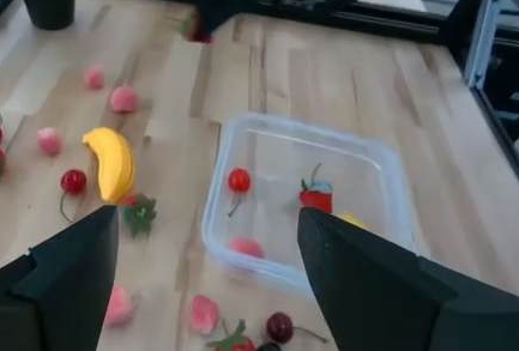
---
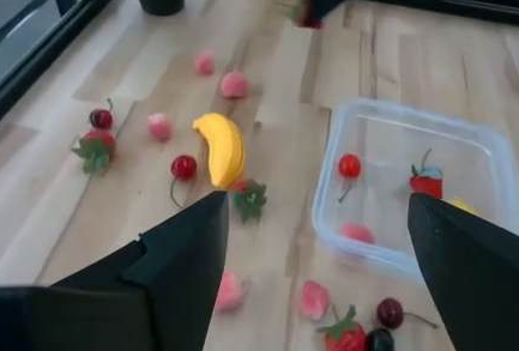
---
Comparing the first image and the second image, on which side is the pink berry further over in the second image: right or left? right
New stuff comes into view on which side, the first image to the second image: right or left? left
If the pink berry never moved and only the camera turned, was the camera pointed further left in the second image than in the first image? yes
